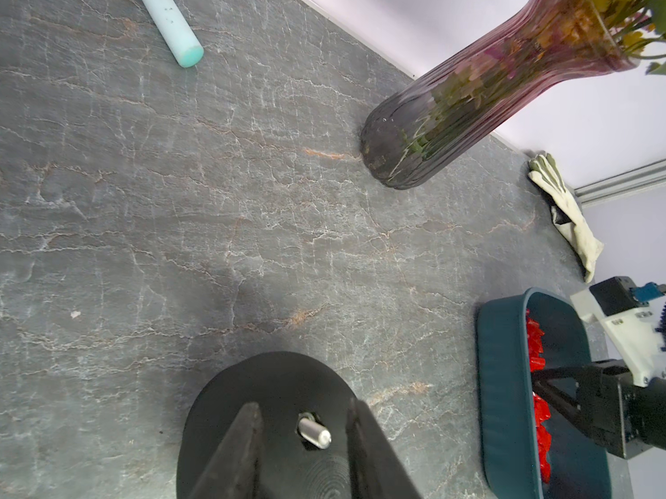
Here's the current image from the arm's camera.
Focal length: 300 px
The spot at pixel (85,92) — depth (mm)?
Around 214 mm.
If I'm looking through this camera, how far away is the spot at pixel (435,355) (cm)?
About 37.1 cm from the camera.
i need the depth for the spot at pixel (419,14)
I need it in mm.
Somewhere near 430 mm.
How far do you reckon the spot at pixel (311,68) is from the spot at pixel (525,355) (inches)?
About 15.3 in, straight-line.
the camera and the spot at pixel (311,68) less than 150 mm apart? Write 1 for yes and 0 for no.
0
